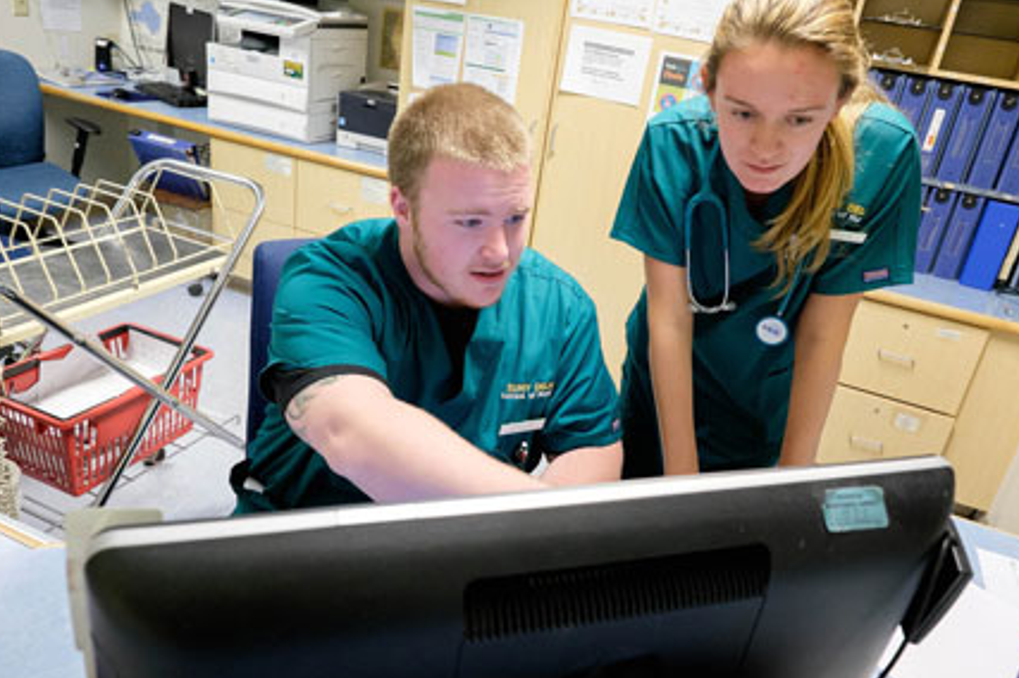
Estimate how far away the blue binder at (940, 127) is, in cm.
251.6
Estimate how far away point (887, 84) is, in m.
2.588
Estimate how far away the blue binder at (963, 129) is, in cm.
249.6
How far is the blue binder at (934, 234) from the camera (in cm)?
262.7
